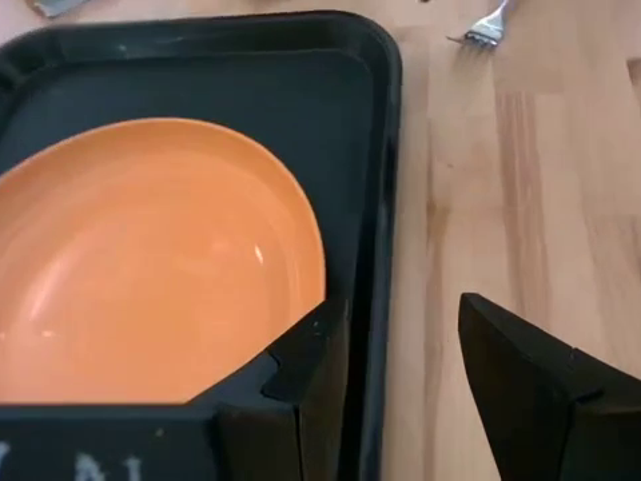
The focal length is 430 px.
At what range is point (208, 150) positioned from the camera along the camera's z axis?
28.8 cm

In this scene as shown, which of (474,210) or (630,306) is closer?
(630,306)

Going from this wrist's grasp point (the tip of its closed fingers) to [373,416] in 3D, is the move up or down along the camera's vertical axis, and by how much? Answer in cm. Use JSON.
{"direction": "down", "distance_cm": 6.2}

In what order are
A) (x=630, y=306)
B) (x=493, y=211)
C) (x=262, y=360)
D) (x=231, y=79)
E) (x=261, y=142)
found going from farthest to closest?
(x=231, y=79) > (x=261, y=142) > (x=493, y=211) > (x=630, y=306) > (x=262, y=360)

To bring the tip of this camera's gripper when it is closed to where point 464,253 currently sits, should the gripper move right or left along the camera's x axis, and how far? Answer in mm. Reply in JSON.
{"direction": "right", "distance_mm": 62}

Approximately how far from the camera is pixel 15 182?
0.984 feet

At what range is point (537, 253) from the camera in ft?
0.77

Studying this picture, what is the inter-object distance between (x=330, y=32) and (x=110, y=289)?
0.24 m

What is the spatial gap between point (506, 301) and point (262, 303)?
0.446 feet

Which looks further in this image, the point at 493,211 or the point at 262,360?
the point at 493,211

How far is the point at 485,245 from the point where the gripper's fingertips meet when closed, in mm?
155

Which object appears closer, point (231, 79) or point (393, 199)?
point (393, 199)

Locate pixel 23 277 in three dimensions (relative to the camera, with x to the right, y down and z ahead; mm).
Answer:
(-186, 23, 291)

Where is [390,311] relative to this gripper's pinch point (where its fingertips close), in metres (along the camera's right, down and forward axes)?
(0.018, 0.020, 0.129)

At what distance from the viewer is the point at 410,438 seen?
0.21 metres

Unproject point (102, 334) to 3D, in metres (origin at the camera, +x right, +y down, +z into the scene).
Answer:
(-0.126, 0.055, 0.264)

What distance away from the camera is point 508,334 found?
0.253 feet

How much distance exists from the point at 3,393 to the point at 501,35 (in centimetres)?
39.8

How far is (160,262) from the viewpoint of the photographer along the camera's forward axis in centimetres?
27.9

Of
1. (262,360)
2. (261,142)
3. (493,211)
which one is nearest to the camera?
(262,360)

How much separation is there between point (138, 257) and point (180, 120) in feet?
0.30

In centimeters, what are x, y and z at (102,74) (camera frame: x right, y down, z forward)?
(-18.2, -13.9, 38.2)

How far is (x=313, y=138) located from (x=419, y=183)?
0.08 metres

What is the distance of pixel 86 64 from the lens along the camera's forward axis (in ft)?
1.29

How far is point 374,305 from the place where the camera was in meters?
0.22

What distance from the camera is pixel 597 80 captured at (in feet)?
0.92

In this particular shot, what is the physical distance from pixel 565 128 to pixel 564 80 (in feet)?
0.14
